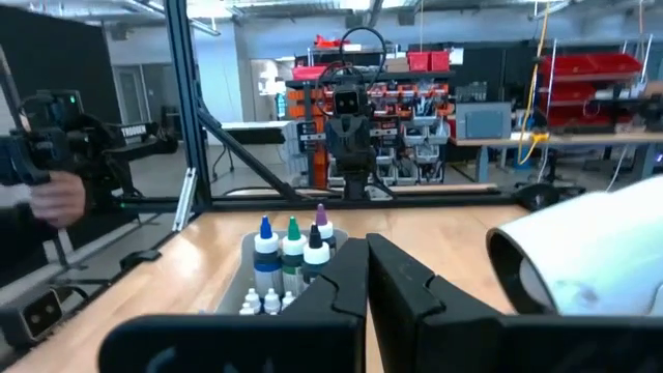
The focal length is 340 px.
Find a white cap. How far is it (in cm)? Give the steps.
Position in the image: (316, 255)
Opposite edges: (303, 255), (330, 252)
Size in the image = sqrt((330 - 303)^2 + (255 - 252)^2) = 27 px
Real size ≈ 2.9 cm
Depth = focal length * real size / size in the image = 340 * 2.9 / 27 = 36.5 cm
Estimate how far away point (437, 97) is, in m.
2.231
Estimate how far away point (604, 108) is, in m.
4.146
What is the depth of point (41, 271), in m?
2.161
